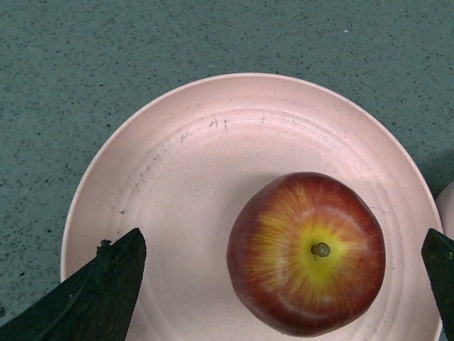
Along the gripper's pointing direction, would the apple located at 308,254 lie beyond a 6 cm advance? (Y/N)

N

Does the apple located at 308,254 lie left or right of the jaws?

Right

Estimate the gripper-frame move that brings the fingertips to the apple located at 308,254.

Right: 1.6 cm, down: 3.4 cm and forward: 3.0 cm

